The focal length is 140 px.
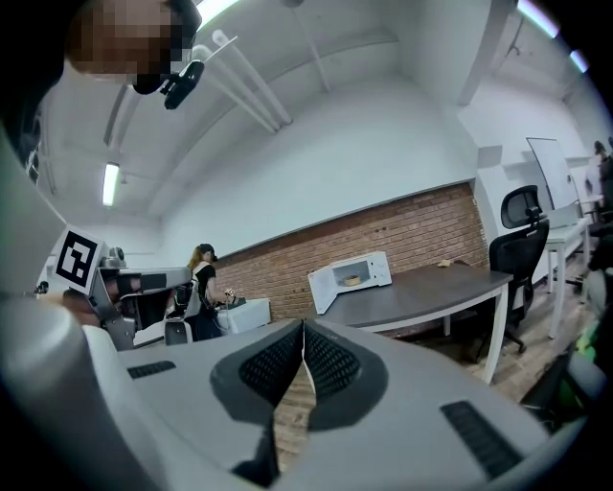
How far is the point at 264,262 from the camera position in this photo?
170.0 centimetres

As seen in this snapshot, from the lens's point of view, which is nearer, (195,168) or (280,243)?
(280,243)

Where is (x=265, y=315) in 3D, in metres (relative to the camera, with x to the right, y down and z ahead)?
(-0.475, 0.819, 1.536)

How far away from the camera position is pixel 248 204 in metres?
1.632

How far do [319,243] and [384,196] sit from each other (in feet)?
2.479

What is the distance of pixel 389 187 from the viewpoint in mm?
1104

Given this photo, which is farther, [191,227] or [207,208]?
[191,227]

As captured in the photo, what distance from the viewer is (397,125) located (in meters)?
1.031

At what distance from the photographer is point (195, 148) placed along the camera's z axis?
162.4 centimetres

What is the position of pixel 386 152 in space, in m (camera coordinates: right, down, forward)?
(0.730, -0.846, 1.095)

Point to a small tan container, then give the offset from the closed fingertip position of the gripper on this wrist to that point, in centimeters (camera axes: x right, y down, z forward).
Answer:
[352,280], offset (37.0, 22.7, 98.7)

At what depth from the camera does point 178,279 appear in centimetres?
16.0

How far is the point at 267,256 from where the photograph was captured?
1.685 meters

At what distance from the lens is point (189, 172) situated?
6.569 ft

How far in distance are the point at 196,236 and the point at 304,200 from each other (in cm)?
192.0

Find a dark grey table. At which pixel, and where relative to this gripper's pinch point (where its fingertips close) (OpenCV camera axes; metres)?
(430, 289), offset (0.700, 0.194, 0.539)

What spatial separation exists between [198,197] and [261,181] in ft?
4.536

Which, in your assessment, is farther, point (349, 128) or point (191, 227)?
point (191, 227)

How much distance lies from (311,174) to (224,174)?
4.456 feet
